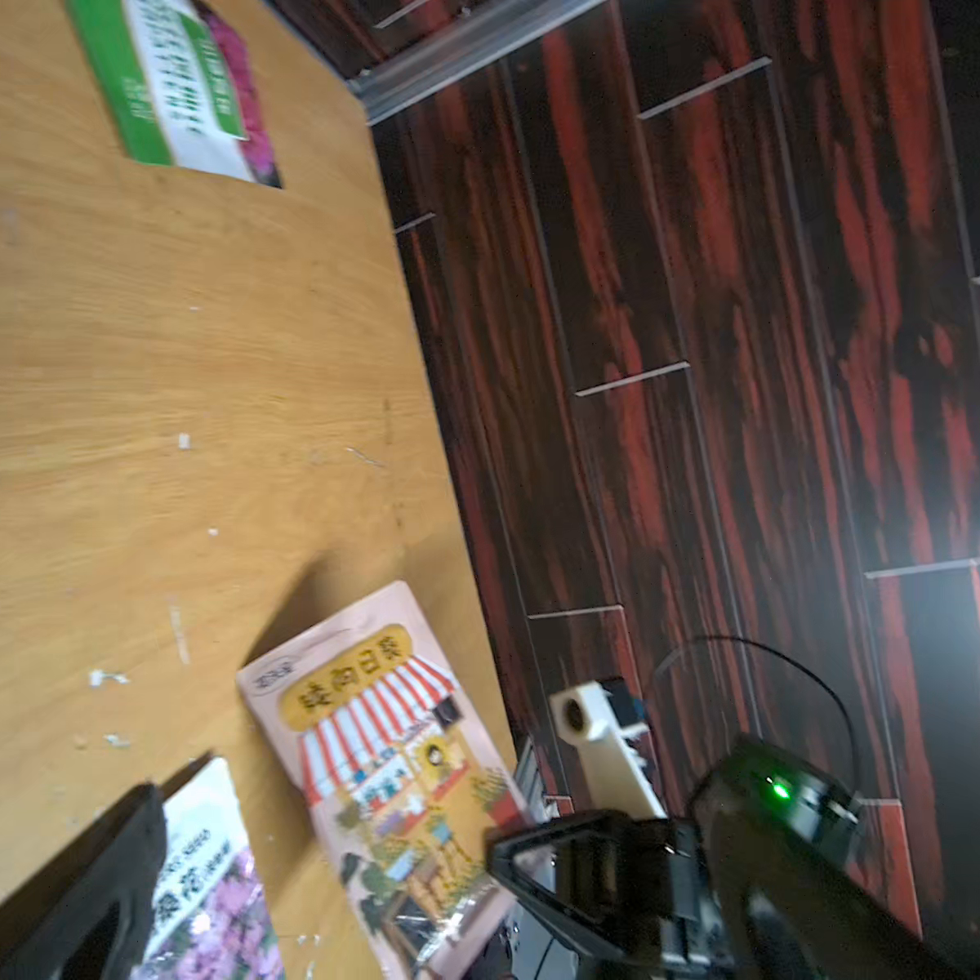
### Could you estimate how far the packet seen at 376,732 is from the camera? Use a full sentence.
The distance from the camera to the packet seen at 376,732 is 300 mm.

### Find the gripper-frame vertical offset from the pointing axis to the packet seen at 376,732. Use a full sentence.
The gripper's vertical error to the packet seen at 376,732, expressed in its own frame, is 155 mm down.

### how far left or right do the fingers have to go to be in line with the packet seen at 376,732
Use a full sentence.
The TCP must translate sideways to align with the packet seen at 376,732, by 27 mm to the left.

